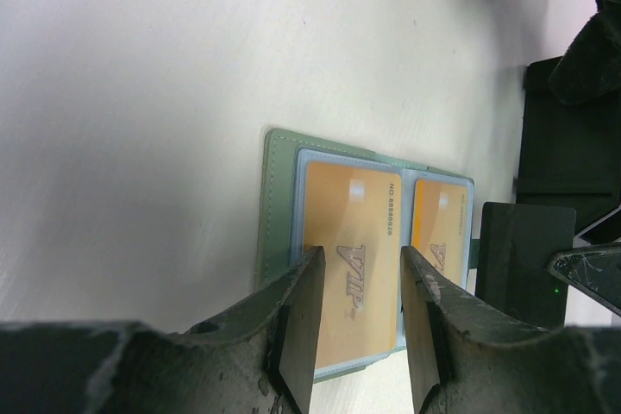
What's the along-axis gap between the gripper tips and the thin credit card at pixel x=353, y=193?
roughly 1.2 in
